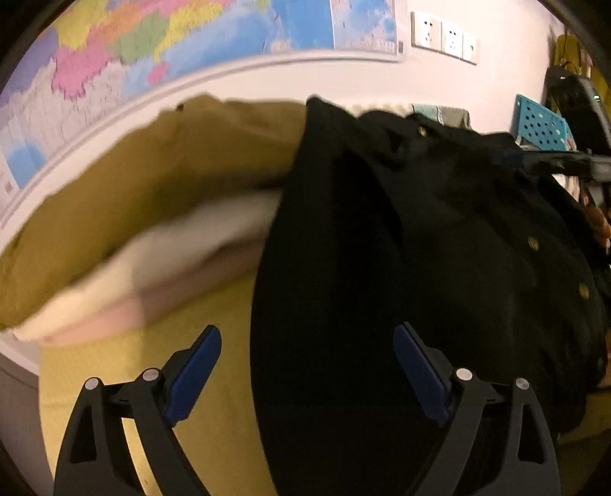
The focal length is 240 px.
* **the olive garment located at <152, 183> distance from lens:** 115 mm.
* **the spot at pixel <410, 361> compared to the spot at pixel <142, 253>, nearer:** The spot at pixel <410, 361>.
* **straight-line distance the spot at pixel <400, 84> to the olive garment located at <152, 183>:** 467 mm.
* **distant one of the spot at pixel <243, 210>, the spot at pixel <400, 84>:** The spot at pixel <400, 84>.
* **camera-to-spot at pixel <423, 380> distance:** 72 mm.
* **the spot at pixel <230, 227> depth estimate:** 151 mm.
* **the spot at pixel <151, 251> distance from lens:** 130 mm.
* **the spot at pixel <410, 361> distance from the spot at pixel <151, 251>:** 159 mm.
